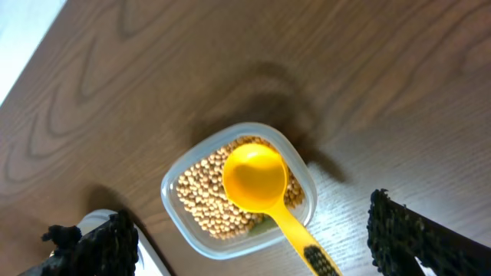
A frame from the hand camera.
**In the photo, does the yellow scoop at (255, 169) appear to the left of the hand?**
No

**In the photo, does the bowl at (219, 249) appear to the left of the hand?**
Yes

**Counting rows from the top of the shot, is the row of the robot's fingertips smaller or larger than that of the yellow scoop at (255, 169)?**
The row number is larger for the robot's fingertips.

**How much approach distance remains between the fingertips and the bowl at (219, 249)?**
12.7 cm more.

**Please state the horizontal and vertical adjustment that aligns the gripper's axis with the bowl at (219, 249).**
The sideways and vertical offset from the gripper's axis to the bowl at (219, 249) is 2.8 cm to the left and 15.8 cm down.

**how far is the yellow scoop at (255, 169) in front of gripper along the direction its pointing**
About 14.3 cm, forward only.

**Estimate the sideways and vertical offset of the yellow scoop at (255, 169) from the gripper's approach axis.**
It's 1.1 cm to the right and 6.2 cm down in the gripper's frame.

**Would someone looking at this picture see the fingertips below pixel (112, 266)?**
No.

